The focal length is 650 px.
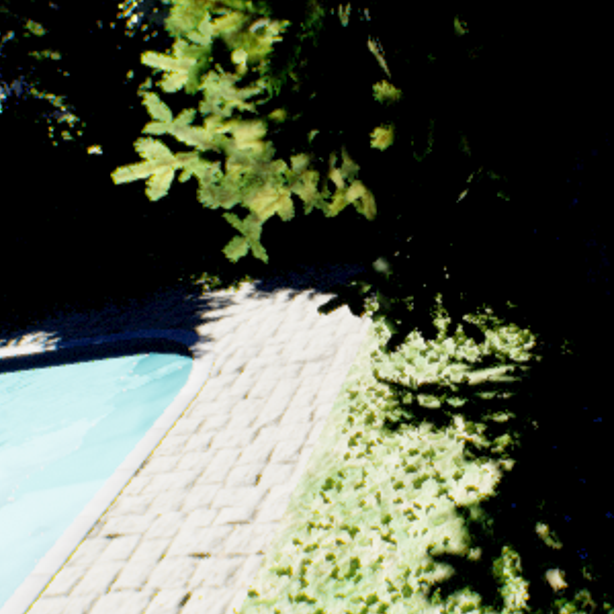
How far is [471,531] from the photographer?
19.4 ft

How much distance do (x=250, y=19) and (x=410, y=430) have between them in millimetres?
4708

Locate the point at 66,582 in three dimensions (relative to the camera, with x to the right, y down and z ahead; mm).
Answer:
(-2368, 2854, 7361)

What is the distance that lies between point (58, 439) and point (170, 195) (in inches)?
510

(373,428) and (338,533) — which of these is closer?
(338,533)

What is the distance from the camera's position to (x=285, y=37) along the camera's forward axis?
163 inches

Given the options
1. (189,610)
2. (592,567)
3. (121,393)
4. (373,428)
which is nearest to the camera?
(592,567)

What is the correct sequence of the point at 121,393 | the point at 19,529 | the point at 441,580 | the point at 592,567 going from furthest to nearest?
1. the point at 121,393
2. the point at 19,529
3. the point at 441,580
4. the point at 592,567

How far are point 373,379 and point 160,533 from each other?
325 centimetres

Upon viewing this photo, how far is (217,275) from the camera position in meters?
15.3

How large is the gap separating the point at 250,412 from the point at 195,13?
5.09 m

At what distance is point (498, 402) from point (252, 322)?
5.74 metres

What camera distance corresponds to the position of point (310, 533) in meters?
6.70

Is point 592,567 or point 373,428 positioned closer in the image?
point 592,567

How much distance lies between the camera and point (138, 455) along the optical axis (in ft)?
30.1

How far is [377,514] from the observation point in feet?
21.7

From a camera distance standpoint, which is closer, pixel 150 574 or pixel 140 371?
pixel 150 574

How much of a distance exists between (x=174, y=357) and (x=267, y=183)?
613cm

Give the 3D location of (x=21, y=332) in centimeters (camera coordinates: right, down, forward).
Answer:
(-588, 59, 1569)

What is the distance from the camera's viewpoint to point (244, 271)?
15057 mm

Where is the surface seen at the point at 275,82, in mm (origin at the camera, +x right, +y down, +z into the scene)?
(-149, -1352, 4132)

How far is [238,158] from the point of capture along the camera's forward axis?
769cm

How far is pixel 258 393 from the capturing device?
9755 millimetres
